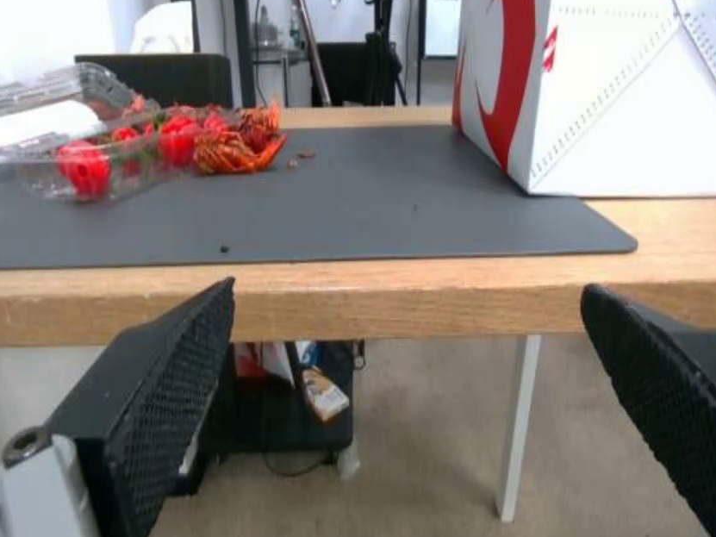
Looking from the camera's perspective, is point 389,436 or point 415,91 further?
point 415,91

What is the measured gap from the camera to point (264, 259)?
235mm

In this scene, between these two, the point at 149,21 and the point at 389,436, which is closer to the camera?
the point at 149,21

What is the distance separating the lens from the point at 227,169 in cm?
39.1

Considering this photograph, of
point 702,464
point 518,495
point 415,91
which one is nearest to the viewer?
point 702,464

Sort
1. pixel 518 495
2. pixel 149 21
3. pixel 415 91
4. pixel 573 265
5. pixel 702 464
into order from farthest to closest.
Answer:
pixel 415 91 > pixel 518 495 > pixel 149 21 > pixel 573 265 > pixel 702 464

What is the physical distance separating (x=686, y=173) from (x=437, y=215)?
0.190 m

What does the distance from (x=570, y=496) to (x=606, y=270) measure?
42.41 inches

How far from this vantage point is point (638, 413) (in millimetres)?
97

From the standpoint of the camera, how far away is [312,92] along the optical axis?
9.037ft

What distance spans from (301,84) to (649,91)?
8.095 ft

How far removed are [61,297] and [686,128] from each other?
40.2 cm

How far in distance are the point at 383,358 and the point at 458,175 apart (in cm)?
126.2

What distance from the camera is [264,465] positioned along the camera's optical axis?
120.8cm

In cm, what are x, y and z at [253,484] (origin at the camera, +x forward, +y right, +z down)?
(115.7, -28.4, 44.6)

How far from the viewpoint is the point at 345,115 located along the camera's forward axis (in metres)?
0.705

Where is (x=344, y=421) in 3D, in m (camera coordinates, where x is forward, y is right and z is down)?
(1.221, -0.037, 0.335)

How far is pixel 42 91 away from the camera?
17.34 inches

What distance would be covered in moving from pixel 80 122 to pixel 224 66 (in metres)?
0.374

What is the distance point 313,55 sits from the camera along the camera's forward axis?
2.628 meters

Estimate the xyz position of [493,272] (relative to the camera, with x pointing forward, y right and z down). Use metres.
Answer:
(0.215, 0.070, 0.002)

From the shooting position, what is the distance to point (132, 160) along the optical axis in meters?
0.346

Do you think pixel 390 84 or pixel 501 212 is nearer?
pixel 501 212
